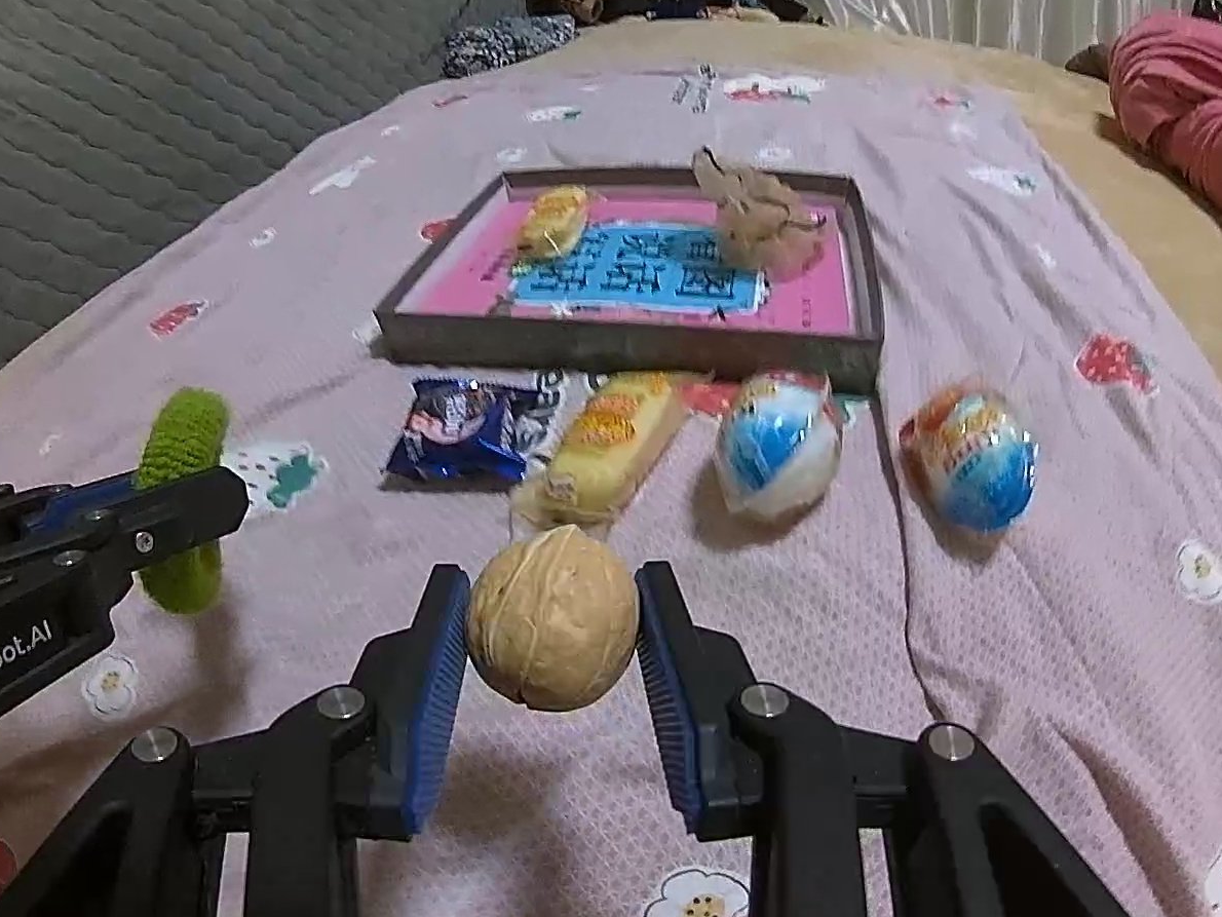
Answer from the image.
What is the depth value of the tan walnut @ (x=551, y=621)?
4.0 in
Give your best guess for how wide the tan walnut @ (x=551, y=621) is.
1.2 in
